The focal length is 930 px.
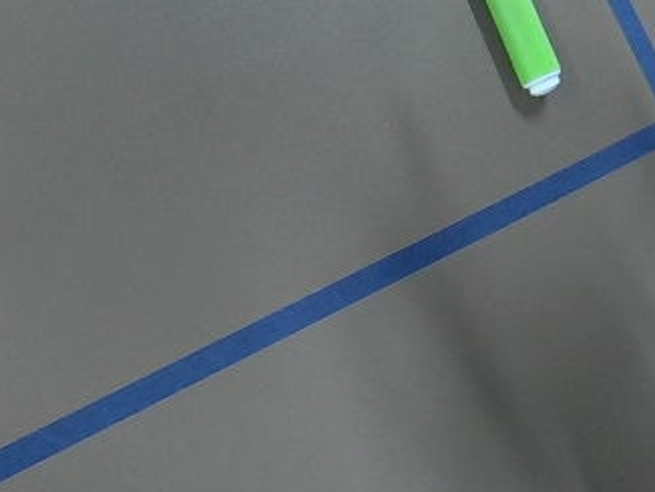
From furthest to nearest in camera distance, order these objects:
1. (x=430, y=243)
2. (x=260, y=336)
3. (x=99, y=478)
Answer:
(x=430, y=243), (x=260, y=336), (x=99, y=478)

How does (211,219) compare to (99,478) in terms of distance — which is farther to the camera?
(211,219)

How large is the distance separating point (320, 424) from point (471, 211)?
101 millimetres

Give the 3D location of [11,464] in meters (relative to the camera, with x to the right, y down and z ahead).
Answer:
(-0.106, 0.073, 0.307)

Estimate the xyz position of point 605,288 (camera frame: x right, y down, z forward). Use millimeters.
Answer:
(111, 17, 375)

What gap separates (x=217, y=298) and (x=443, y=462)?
0.104 m

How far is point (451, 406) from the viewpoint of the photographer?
351 millimetres

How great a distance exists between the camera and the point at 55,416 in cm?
31.3

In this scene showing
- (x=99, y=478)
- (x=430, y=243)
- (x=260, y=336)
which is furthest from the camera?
(x=430, y=243)

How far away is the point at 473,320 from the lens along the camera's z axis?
358 millimetres

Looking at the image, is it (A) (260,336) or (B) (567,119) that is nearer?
(A) (260,336)

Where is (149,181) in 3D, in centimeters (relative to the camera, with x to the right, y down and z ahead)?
(-6.3, -2.3, 33.1)

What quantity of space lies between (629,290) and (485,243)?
2.55 inches

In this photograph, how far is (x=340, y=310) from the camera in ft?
1.129

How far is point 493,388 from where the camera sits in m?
0.357

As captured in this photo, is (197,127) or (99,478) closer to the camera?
(99,478)

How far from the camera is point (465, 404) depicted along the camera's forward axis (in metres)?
0.353

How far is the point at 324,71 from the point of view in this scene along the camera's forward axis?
1.162ft

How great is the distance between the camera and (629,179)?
0.384 metres

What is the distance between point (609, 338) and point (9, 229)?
232 mm

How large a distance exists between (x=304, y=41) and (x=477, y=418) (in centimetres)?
15.7

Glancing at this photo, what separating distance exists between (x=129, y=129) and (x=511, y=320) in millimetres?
161

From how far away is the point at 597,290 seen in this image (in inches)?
14.72
